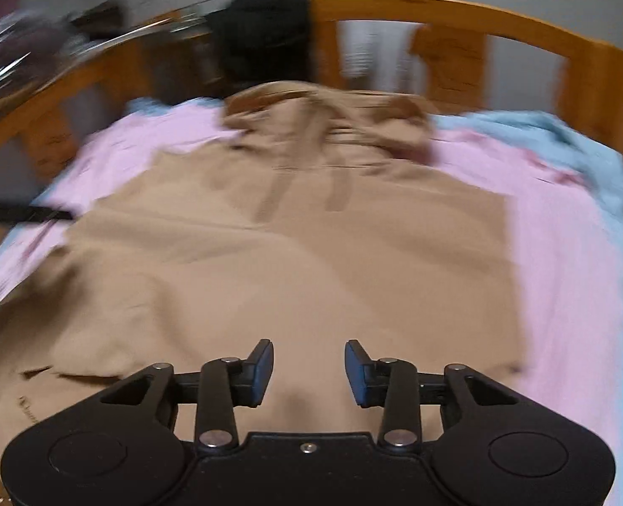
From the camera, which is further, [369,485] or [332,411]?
[332,411]

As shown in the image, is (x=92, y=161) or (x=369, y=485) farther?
(x=92, y=161)

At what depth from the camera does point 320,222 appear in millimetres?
314

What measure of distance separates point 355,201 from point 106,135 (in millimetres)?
553

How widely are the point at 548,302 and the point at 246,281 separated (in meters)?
0.279

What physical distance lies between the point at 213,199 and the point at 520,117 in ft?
1.685

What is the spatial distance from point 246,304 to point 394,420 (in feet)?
0.678

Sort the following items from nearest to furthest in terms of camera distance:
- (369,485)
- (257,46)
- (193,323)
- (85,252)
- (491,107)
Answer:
1. (369,485)
2. (193,323)
3. (85,252)
4. (491,107)
5. (257,46)

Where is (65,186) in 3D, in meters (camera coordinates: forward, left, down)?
(0.444, 0.451, -0.130)

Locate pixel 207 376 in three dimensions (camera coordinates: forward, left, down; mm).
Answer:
(81, 29, 35)

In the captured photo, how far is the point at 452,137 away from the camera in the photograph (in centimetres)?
42.6

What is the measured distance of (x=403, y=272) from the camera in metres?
0.259

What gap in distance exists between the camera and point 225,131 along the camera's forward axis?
48.0 centimetres

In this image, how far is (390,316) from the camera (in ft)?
0.763

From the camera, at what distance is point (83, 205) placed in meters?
0.389

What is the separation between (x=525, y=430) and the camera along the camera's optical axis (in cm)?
4.8

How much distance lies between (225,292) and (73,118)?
2.065 ft

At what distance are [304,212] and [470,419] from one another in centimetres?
28.6

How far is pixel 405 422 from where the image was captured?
58mm

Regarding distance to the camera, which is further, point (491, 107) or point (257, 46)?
point (257, 46)

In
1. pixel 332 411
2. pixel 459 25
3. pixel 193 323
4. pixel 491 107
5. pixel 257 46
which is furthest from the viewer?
pixel 257 46

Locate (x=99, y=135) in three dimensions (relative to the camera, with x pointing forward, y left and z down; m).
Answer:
(0.538, 0.456, -0.261)

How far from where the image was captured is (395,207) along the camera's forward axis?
0.315 meters
